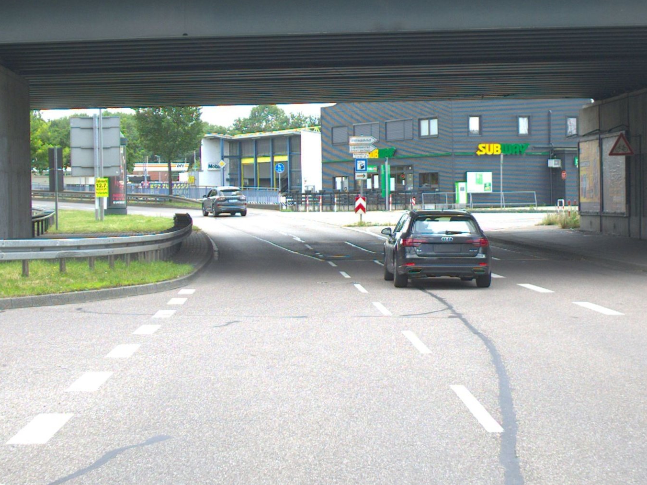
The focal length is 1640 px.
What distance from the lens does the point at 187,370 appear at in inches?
613

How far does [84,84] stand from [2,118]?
12.9 m

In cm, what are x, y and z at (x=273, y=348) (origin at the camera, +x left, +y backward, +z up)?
(55, -1794, -115)

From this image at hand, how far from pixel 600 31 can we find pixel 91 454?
92.1 ft

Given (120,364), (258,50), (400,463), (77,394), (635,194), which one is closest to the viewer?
(400,463)

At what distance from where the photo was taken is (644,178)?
177ft

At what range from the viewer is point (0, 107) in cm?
3719

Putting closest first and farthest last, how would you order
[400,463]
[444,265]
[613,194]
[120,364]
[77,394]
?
[400,463] → [77,394] → [120,364] → [444,265] → [613,194]

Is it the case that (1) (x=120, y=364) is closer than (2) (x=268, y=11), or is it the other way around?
(1) (x=120, y=364)

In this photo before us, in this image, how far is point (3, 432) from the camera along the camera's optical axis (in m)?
11.2

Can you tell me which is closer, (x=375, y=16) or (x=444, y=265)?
(x=444, y=265)

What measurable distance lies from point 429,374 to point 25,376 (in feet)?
12.2

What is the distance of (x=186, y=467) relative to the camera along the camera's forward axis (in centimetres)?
973

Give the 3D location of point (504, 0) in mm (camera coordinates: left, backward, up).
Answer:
(-3979, -36134, 5304)

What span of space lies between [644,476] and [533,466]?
2.17 ft

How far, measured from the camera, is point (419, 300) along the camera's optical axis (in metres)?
27.0

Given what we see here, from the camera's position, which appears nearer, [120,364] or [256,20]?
[120,364]

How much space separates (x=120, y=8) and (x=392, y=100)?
24257mm

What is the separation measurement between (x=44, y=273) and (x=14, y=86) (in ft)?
37.8

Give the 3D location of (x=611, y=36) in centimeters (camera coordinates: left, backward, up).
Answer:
(-663, -3776, 472)

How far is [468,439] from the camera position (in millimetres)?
10940

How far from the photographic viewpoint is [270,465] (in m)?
9.84

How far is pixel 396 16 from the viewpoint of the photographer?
36412mm
